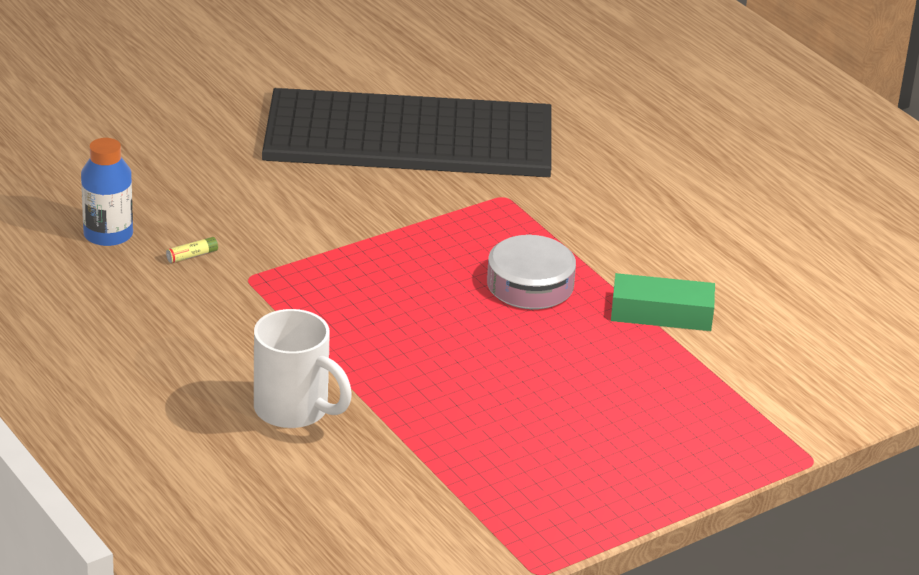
Now determine: the mug at column 295, row 369 or the keyboard at column 408, row 132, which is farther from the camera? Reply in plain English.
Answer:
It's the keyboard.
Guess how far the bottle at column 106, row 195 is from the lens. Use feet. Round it. Reply in plain English.
Answer:
About 8 ft from the camera.
depth from camera for the battery at column 192, row 249
Use feet. Round it. Reply in plain English.
Answer:
The depth is 8 ft.
What's the range from the camera to point column 311, row 509? Use feet. Round it. Reply in plain English.
Answer:
Depth: 7 ft.
Report the depth value at point column 260, row 146. Use feet. Round it. Reply in plain English.
Answer:
I'd estimate 9 ft.
